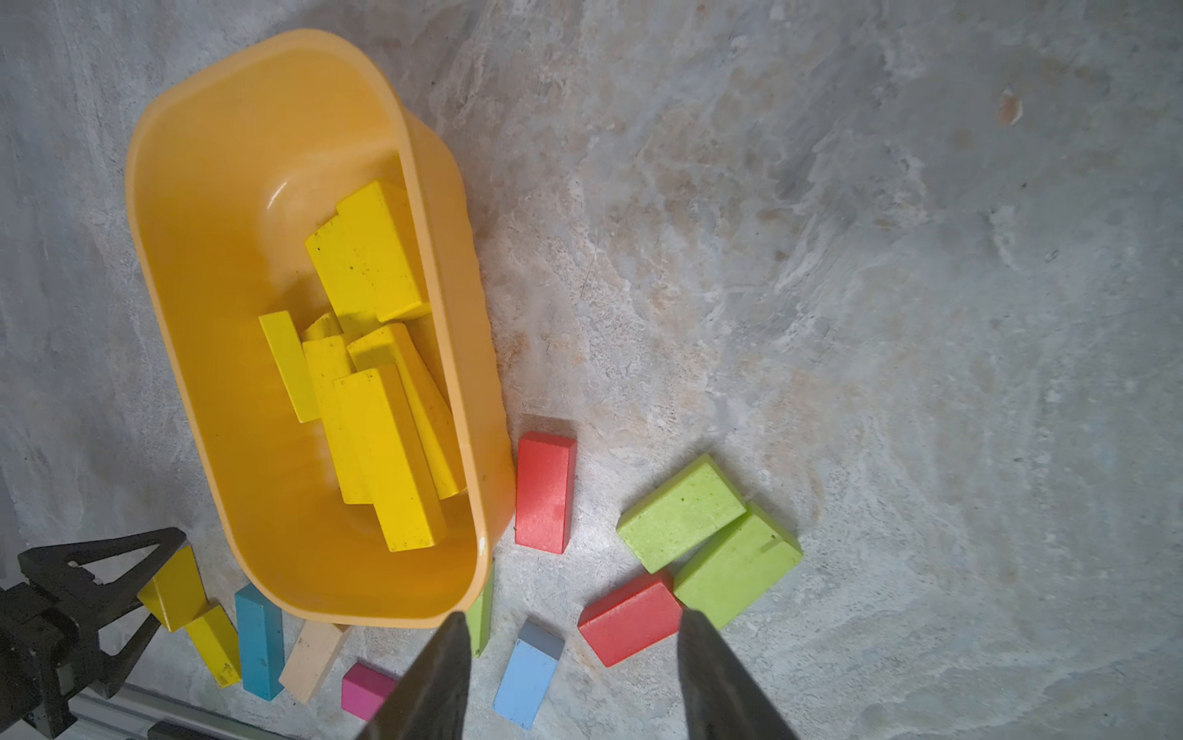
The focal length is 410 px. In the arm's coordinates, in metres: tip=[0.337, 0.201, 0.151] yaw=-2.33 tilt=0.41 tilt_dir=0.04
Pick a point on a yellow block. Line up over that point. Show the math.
Yellow block: at (376, 407)
Going straight down, the gripper lands at: (653, 440)
Error right in the picture: about -0.130 m
Error up in the picture: about 0.018 m
Picture right, in the arm's axes = (cos(yaw), sin(yaw)) = (cos(-2.33), sin(-2.33)) = (-0.688, -0.725)
Picture up, in the arm's axes = (-sin(yaw), cos(yaw)) = (0.725, -0.688)
Move = error right * picture right + error up * picture up = -0.130 * (-0.688, -0.725) + 0.018 * (0.725, -0.688) = (0.102, 0.082) m
Target = tip + move = (0.337, 0.201) + (0.102, 0.082) = (0.439, 0.283) m
Length of the move = sqrt(0.102^2 + 0.082^2) = 0.131 m
Lined up already (within 0.02 m)? 0.131 >= 0.02, so no
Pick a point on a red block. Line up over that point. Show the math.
Red block: at (634, 618)
Going straight down, the gripper lands at: (653, 440)
Error right in the picture: about -0.005 m
Error up in the picture: about -0.091 m
Picture right, in the arm's axes = (cos(yaw), sin(yaw)) = (cos(-2.33), sin(-2.33)) = (-0.688, -0.725)
Picture up, in the arm's axes = (-sin(yaw), cos(yaw)) = (0.725, -0.688)
Move = error right * picture right + error up * picture up = -0.005 * (-0.688, -0.725) + (-0.091) * (0.725, -0.688) = (-0.063, 0.066) m
Target = tip + move = (0.337, 0.201) + (-0.063, 0.066) = (0.274, 0.267) m
Length of the move = sqrt((-0.063)^2 + 0.066^2) = 0.091 m
Lined up already (within 0.02 m)? 0.091 >= 0.02, so no
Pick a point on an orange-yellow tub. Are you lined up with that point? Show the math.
Orange-yellow tub: at (289, 124)
Going straight down, the gripper lands at: (653, 440)
Error right in the picture: about -0.183 m
Error up in the picture: about 0.148 m
Picture right, in the arm's axes = (cos(yaw), sin(yaw)) = (cos(-2.33), sin(-2.33)) = (-0.688, -0.725)
Picture up, in the arm's axes = (-sin(yaw), cos(yaw)) = (0.725, -0.688)
Move = error right * picture right + error up * picture up = -0.183 * (-0.688, -0.725) + 0.148 * (0.725, -0.688) = (0.233, 0.031) m
Target = tip + move = (0.337, 0.201) + (0.233, 0.031) = (0.570, 0.232) m
Length of the move = sqrt(0.233^2 + 0.031^2) = 0.235 m
Lined up (within 0.02 m)? 0.235 >= 0.02, so no
